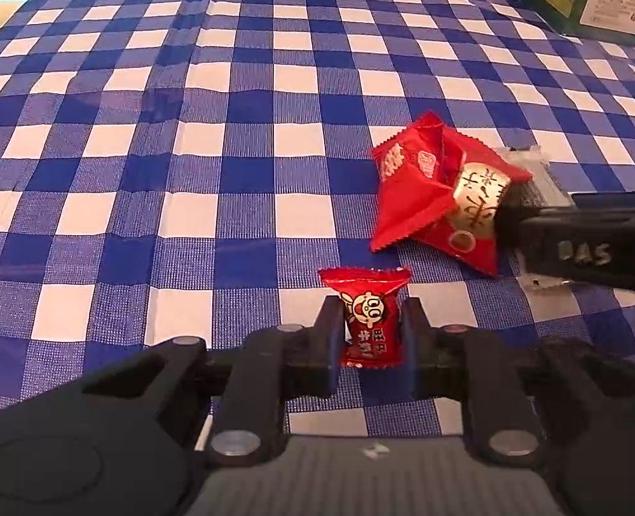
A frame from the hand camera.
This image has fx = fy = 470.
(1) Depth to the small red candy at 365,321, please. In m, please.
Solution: Maybe 0.148m.
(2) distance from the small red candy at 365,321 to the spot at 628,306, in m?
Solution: Just about 0.157m.
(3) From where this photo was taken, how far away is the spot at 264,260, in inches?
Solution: I'd say 8.3in.
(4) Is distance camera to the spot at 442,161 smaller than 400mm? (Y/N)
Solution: Y
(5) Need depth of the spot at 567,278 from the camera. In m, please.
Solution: It's 0.141m away.
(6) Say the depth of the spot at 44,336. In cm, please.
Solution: I'd say 17.6cm.
